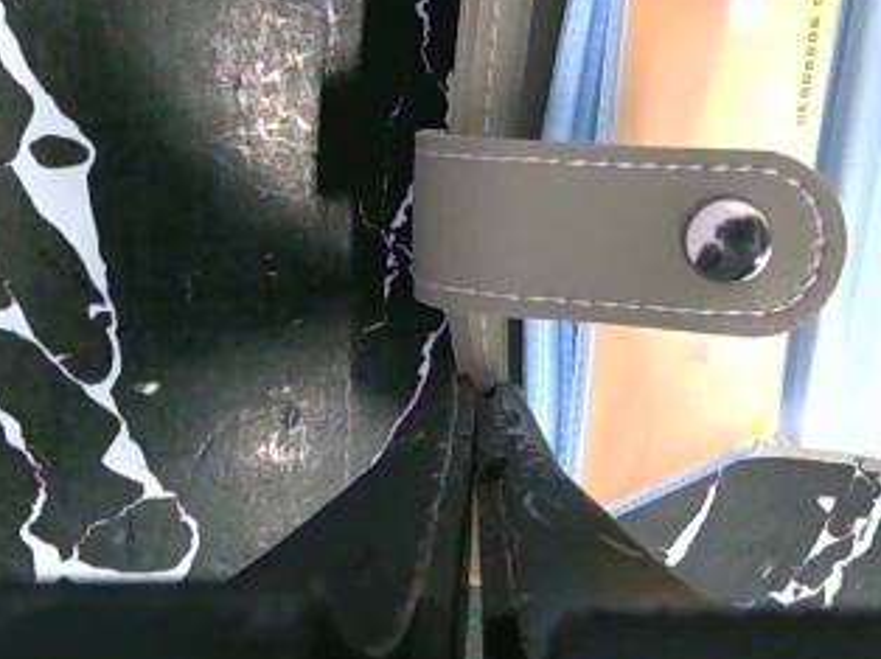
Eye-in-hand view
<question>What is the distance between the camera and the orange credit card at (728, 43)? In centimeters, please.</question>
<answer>16.0cm</answer>
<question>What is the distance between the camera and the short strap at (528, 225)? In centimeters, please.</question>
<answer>12.9cm</answer>
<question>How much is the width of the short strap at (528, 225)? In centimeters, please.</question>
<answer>2.0cm</answer>
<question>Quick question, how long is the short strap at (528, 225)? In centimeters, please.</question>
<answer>5.0cm</answer>
